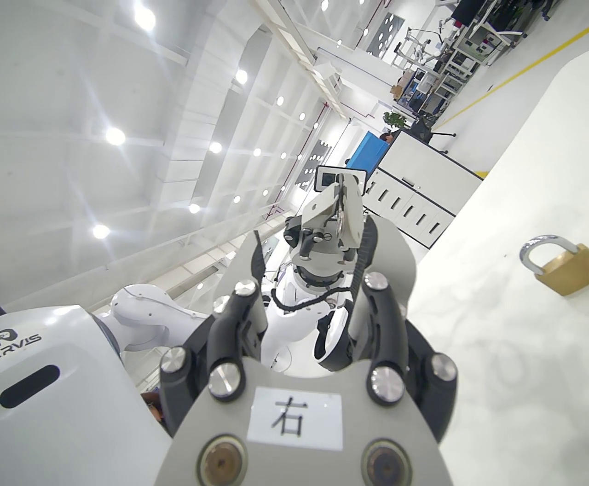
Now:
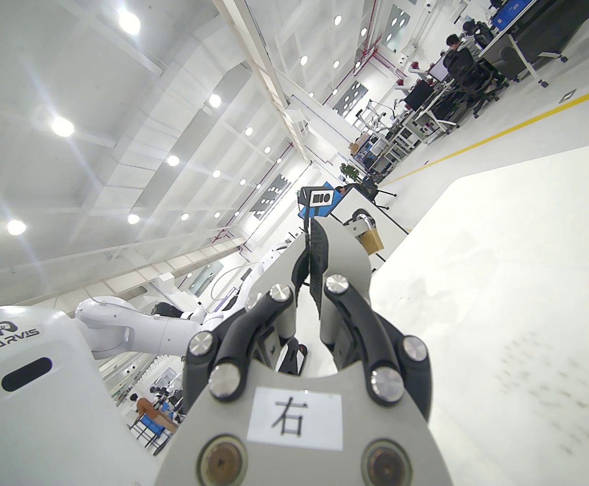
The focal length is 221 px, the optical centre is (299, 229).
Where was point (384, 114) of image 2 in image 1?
[428, 41]
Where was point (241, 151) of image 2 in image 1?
[273, 120]
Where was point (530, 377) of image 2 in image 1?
out of view
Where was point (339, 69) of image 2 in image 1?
[367, 4]
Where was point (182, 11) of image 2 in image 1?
out of view
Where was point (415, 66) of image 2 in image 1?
out of view
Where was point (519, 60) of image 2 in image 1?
out of view
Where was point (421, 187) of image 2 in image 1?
[489, 117]
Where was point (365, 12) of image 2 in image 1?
out of view
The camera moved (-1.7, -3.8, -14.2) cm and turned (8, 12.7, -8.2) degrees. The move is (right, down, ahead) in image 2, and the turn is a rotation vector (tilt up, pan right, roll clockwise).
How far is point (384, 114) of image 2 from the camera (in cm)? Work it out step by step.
Match in image 1: (428, 41)
Lens distortion: too large to triangulate
Depth by eye ≈ 617.4 cm
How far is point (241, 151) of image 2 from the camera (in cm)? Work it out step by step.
Match in image 1: (273, 120)
Lens distortion: small
With the camera's turn undone = (273, 120) rotated by (-8, -12.7, 8.2) degrees = (238, 146)
Disparity in y = 146 − 151 = -5 px, too small to triangulate
Depth by eye ≈ 525.7 cm
